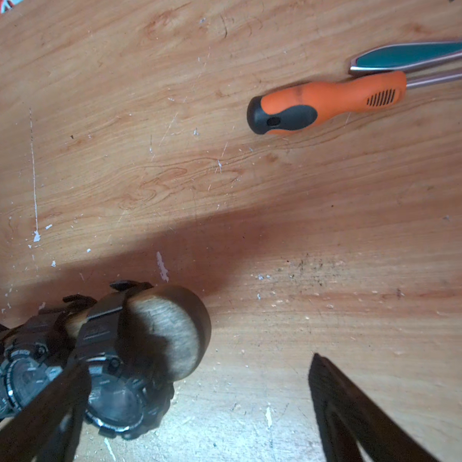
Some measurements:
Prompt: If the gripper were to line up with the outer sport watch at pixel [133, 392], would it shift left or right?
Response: left

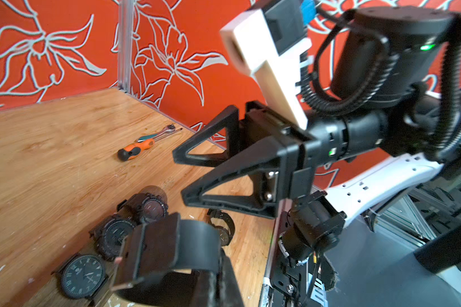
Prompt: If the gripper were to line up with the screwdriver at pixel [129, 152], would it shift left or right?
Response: left

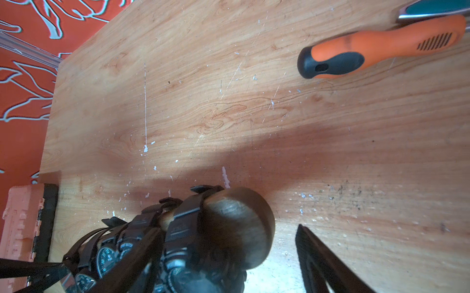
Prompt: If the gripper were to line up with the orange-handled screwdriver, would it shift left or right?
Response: right

